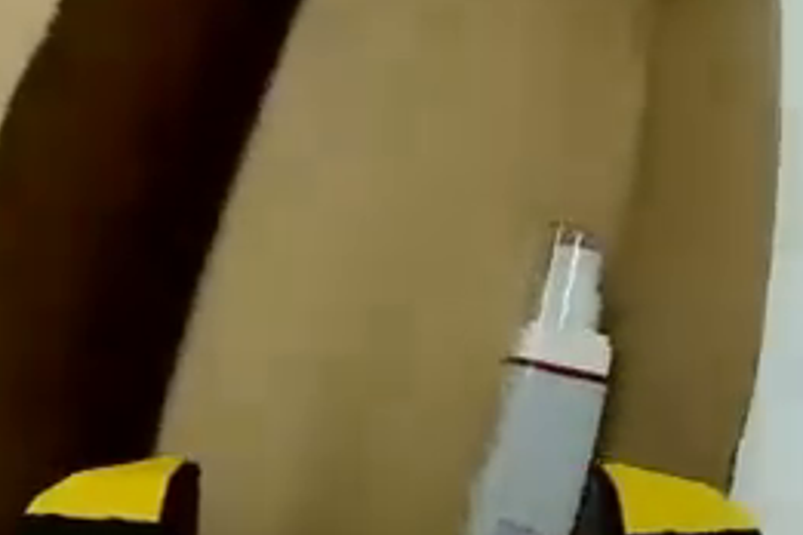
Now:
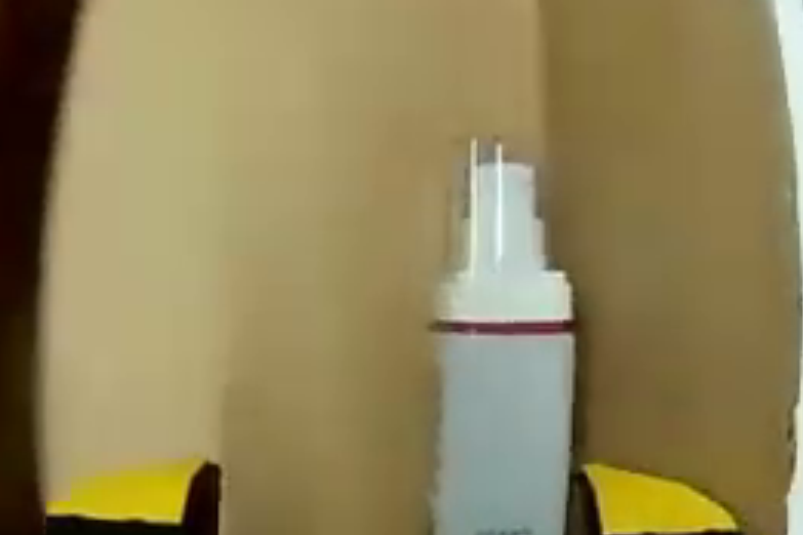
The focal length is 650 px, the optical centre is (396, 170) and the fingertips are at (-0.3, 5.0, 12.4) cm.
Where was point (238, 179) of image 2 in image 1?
[379, 227]
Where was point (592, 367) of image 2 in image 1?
[615, 416]
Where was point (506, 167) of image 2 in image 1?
[581, 250]
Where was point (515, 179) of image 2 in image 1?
[586, 260]
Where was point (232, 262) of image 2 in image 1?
[362, 290]
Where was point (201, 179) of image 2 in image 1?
[350, 222]
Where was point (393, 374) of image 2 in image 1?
[468, 398]
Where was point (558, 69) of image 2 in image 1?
[644, 181]
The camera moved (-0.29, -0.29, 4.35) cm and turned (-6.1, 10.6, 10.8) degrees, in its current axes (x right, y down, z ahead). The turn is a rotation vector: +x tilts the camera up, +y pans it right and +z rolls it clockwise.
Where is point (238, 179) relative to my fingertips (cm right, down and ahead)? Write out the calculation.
Match in image 1: (379, 227)
Lens distortion: too large to triangulate
Depth ≈ 14.9 cm
Right of the camera = (x − centre x) × depth / focal length = (238 − 396) × 14.9 / 650 = -3.6 cm
Down from the camera = (y − centre y) × depth / focal length = (179 − 170) × 14.9 / 650 = 0.2 cm
From the fingertips = (right, down, depth) − fingertips = (-3.6, 0.2, 14.9) − (-0.3, 5.0, 12.4) = (-3.3, -4.8, 2.5) cm
Would the fingertips close on that exact spot? no
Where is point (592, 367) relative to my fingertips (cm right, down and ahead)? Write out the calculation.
Match in image 1: (615, 416)
Lens distortion: too large to triangulate
Depth ≈ 13.1 cm
Right of the camera ≈ 4.2 cm
Down from the camera ≈ 4.2 cm
From the fingertips = (right, down, depth) − fingertips = (4.2, 4.2, 13.1) − (-0.3, 5.0, 12.4) = (4.5, -0.8, 0.7) cm
Would the fingertips close on that exact spot? maybe
